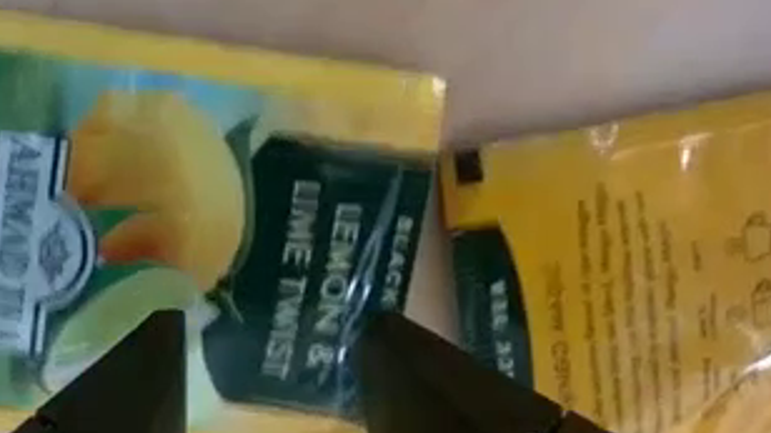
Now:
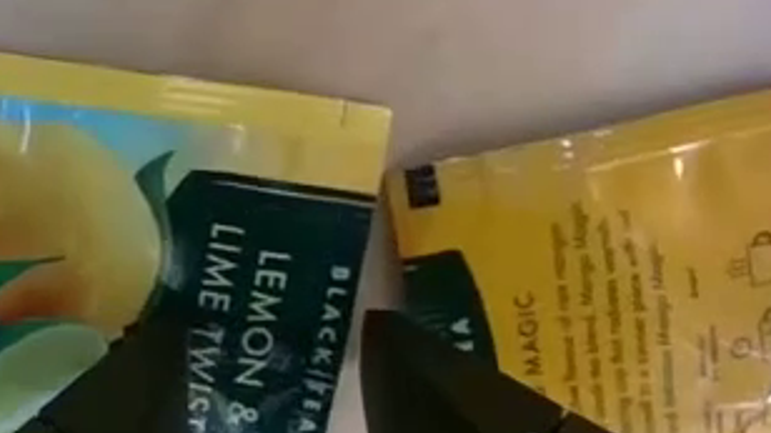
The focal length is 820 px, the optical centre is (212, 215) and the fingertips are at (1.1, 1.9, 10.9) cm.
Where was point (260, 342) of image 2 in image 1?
[337, 288]
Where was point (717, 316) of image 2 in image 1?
[716, 286]
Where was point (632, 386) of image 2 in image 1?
[642, 347]
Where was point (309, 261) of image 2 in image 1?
[378, 213]
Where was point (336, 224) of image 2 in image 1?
[401, 180]
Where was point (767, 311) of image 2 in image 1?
[759, 283]
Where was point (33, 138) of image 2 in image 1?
[143, 102]
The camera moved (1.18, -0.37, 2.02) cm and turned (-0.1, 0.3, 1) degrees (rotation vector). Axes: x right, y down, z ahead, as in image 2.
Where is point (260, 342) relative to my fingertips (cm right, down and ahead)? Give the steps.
Match in image 1: (337, 288)
Lens distortion: small
Without the rotation = (337, 288) rotated by (0.1, -0.3, -1) degrees = (334, 284)
Disparity in x = 334 − 260 = 74 px
Pixels from centre = 334 − 212 = 122 px
Depth = (focal length × move right − pixels from centre × move ahead) / disparity = (820 × 1.18 − 122 × 2.02) / 74 = (967.6 − 246.44) / 74 = 721.16 / 74 = 9.7 cm
Right of the camera = (x − centre x) × depth / focal length = (260 − 212) × 9.7 / 820 = 0.6 cm
Down from the camera = (y − centre y) × depth / focal length = (342 − 215) × 9.7 / 820 = 1.5 cm
From the fingertips = (right, down, depth) − fingertips = (0.6, 1.5, 9.7) − (1.1, 1.9, 10.9) = (-0.5, -0.4, -1.2) cm
Between the fingers? yes
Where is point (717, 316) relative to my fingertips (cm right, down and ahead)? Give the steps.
Match in image 1: (716, 286)
Lens distortion: small
Without the rotation = (716, 286) rotated by (0.1, -0.3, -1) degrees = (711, 276)
Disparity in y = 276 − 316 = -40 px
Pixels from centre = 276 − 215 = 61 px
Depth = (focal length × move down − pixels from centre × move ahead) / disparity = (820 × (-0.37) − 61 × 2.02) / (-40) = (-303.4 − 123.22) / (-40) = -426.62 / (-40) = 10.7 cm
Right of the camera = (x − centre x) × depth / focal length = (717 − 212) × 10.7 / 820 = 6.6 cm
Down from the camera = (y − centre y) × depth / focal length = (316 − 215) × 10.7 / 820 = 1.3 cm
From the fingertips = (right, down, depth) − fingertips = (6.6, 1.3, 10.7) − (1.1, 1.9, 10.9) = (5.5, -0.6, -0.2) cm
Between the fingers? no
